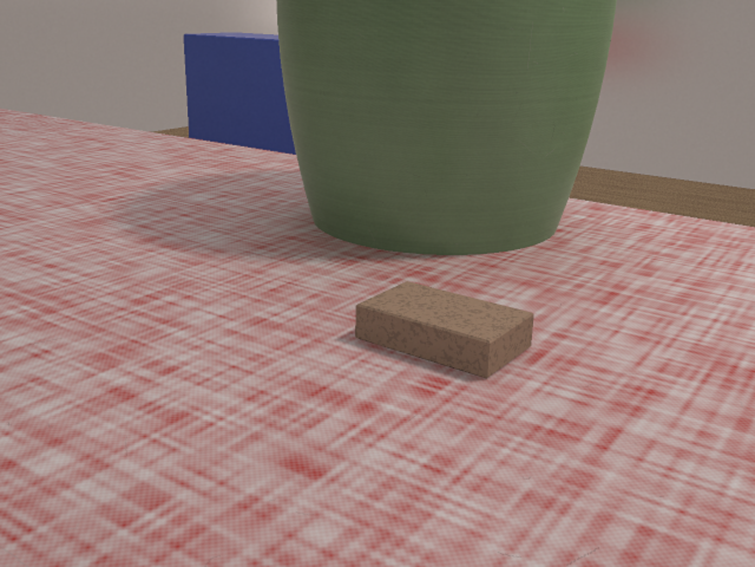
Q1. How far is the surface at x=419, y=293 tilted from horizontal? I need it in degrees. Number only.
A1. 0

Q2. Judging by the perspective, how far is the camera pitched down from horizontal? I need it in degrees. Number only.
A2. 19

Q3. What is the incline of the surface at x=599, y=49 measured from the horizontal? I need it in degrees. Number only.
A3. 85

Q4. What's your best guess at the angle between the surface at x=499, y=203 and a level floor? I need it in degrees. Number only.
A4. 77

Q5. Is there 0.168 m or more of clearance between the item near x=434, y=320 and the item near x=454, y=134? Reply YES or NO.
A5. NO

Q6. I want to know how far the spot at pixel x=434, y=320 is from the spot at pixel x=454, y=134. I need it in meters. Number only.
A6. 0.135

